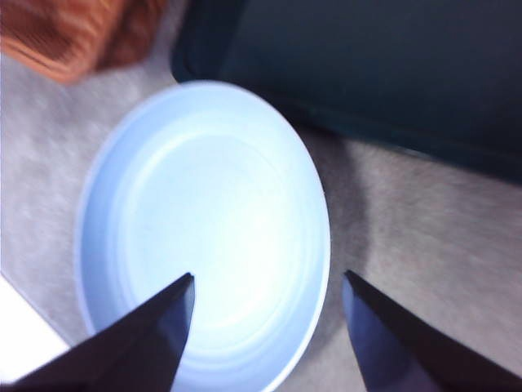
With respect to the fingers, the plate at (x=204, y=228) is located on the left.
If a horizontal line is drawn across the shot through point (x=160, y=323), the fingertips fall above it.
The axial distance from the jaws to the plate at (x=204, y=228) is 12 centimetres.
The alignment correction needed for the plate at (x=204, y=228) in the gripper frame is 4 centimetres to the left and 4 centimetres down.
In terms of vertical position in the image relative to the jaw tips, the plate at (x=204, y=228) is further up.
